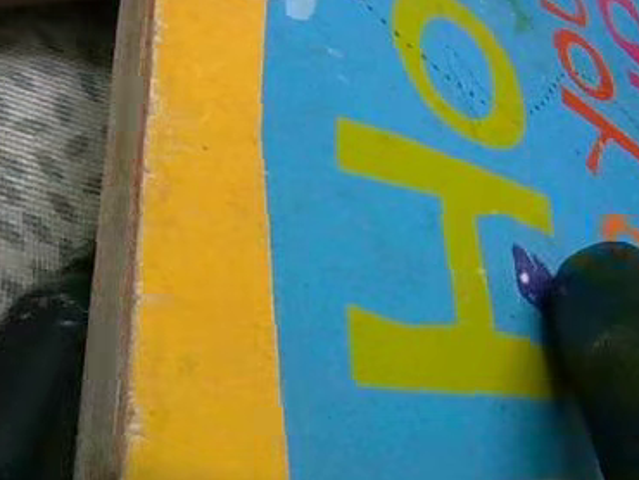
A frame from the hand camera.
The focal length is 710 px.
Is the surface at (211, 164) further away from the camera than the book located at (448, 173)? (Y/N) N
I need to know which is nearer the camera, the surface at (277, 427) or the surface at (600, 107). surface at (277, 427)
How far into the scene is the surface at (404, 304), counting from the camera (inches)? 3.4
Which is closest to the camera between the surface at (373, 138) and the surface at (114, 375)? surface at (114, 375)
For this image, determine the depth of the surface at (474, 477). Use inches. 3.2
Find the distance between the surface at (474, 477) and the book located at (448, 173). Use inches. 1.6
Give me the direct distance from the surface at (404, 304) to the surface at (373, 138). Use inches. 0.9
